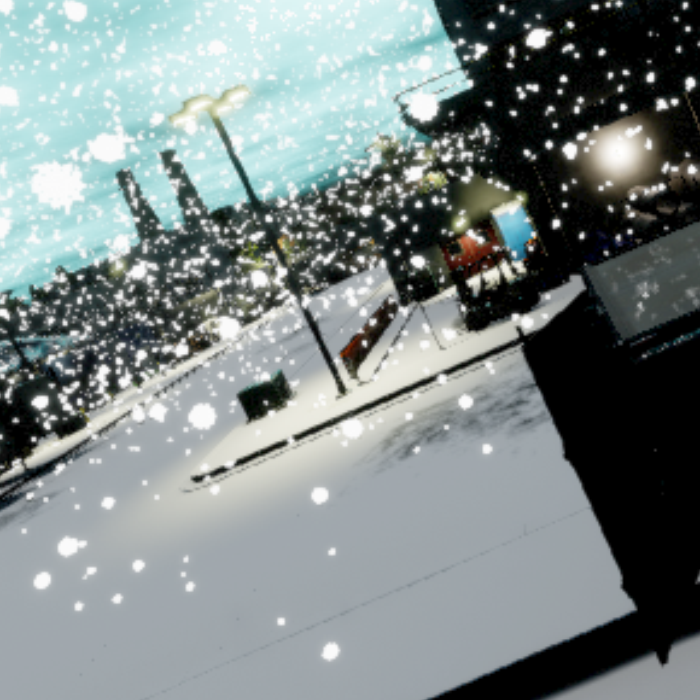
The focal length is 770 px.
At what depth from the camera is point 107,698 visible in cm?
1336

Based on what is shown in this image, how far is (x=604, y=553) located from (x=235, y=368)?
145ft

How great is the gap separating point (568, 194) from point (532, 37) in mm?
25841

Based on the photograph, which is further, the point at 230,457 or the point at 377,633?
the point at 230,457

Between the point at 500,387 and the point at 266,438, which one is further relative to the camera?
the point at 266,438

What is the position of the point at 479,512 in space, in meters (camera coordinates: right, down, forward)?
(2.13, 2.52, 12.56)

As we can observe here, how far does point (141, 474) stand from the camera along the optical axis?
30.7m

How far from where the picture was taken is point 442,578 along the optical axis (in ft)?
34.7

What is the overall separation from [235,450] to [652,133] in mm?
20248

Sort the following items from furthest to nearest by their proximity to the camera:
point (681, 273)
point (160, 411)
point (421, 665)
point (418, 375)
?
point (418, 375) > point (160, 411) > point (421, 665) > point (681, 273)

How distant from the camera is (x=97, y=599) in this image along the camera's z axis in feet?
60.6

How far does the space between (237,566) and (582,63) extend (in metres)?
23.8

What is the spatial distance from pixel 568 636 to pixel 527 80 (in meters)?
26.6

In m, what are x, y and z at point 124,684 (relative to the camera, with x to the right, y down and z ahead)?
(-3.15, 4.88, 13.54)

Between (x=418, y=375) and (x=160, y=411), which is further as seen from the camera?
(x=418, y=375)

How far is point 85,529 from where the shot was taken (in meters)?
26.0

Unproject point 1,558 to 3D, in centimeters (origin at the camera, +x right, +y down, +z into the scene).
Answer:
(-1021, 608, 2790)

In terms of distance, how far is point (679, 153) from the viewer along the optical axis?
29.7 m

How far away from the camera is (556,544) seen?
9794 millimetres

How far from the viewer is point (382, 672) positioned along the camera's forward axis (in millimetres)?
9295

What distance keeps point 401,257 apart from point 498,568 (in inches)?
1255

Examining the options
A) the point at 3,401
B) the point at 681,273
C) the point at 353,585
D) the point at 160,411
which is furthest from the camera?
the point at 3,401

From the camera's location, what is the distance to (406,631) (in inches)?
387
